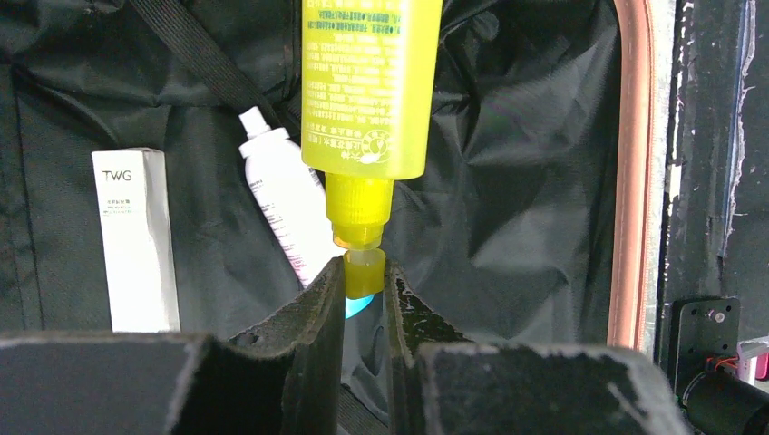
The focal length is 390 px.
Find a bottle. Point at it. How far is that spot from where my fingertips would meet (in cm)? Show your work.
Where the fingertips would meet: pixel (367, 266), depth: about 14.9 cm
Bottle: pixel (369, 38), depth: about 11.2 cm
Ahead = object depth - fingertip depth = 11.2 - 14.9 = -3.7 cm
Right of the fingertips: about 0.2 cm
Down from the fingertips: about -7.0 cm
Total distance = sqrt(ahead^2 + right^2 + down^2) = sqrt((-3.7)^2 + 0.2^2 + (-7.0)^2) = 7.9 cm
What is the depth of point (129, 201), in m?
0.25
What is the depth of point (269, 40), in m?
0.25
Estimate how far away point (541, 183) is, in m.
0.28
